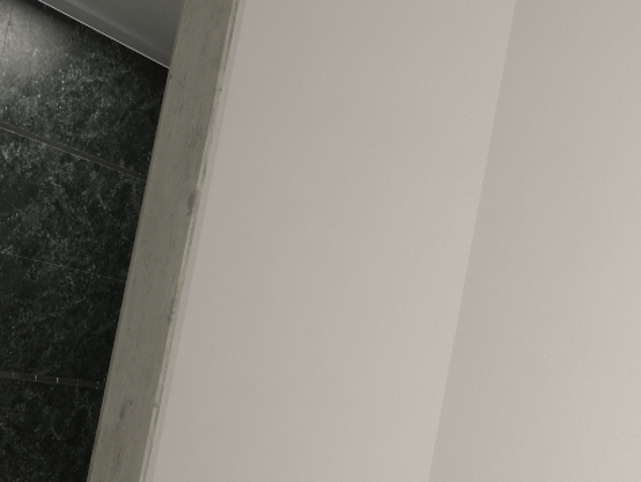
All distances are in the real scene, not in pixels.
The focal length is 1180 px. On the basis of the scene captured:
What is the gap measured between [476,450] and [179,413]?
81cm

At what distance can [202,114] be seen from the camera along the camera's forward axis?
123 inches

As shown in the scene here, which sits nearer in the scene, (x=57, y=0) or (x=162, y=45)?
(x=57, y=0)

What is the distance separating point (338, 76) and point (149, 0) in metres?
2.79

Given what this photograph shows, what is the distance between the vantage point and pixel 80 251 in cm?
623

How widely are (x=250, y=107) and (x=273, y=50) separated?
0.15m

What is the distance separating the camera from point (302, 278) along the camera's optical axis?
290 cm

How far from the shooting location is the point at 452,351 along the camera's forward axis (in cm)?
266

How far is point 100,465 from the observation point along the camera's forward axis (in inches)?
123

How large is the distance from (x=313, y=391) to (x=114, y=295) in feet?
12.4

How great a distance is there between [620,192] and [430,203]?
48 cm

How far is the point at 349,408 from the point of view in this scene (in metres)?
2.77

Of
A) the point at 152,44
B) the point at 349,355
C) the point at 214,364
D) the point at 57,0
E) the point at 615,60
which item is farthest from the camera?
the point at 152,44

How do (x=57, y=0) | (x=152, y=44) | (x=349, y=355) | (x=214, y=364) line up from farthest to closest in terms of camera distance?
(x=152, y=44), (x=57, y=0), (x=214, y=364), (x=349, y=355)

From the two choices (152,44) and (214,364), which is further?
(152,44)

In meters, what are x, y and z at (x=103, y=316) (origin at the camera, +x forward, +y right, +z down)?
(6.42, -1.11, 0.40)

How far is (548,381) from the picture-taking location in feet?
8.17

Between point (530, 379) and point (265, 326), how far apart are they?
72 centimetres

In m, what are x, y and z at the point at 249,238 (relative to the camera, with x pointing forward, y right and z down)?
(3.00, -0.17, 0.00)

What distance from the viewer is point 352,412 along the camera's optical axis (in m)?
2.77

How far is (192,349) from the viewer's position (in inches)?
119

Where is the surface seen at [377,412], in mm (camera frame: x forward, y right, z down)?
(2732, 132, 396)

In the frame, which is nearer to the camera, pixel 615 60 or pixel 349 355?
pixel 615 60
